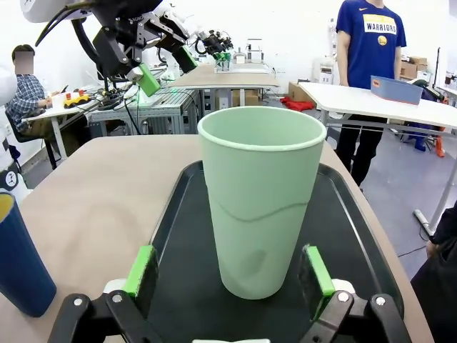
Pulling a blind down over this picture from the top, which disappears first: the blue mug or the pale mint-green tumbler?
The pale mint-green tumbler.
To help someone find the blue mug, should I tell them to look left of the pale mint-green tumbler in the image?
Yes.
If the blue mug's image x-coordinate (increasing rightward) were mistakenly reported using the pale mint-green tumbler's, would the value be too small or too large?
Too large.
